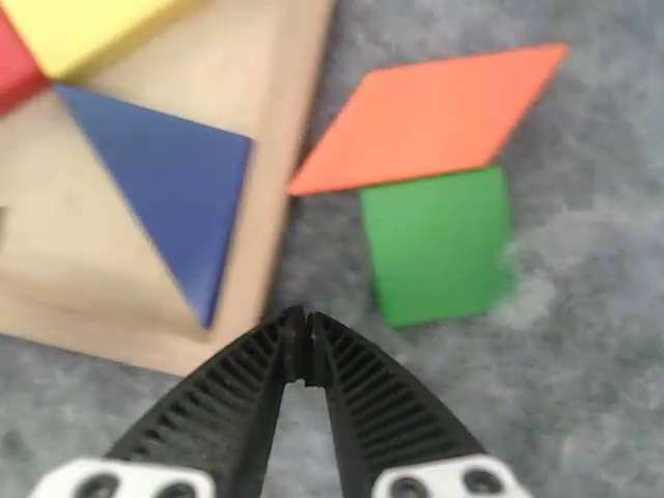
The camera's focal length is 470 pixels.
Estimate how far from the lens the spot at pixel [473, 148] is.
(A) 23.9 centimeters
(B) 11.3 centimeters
(B) 11.3 centimeters
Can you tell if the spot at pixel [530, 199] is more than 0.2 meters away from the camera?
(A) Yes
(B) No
(B) No
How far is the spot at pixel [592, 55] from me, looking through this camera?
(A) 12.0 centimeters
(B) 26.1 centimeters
(A) 12.0 centimeters
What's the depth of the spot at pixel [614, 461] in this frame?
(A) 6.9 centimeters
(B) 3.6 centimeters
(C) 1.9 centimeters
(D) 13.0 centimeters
(D) 13.0 centimeters
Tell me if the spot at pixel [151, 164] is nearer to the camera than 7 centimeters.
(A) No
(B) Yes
(A) No
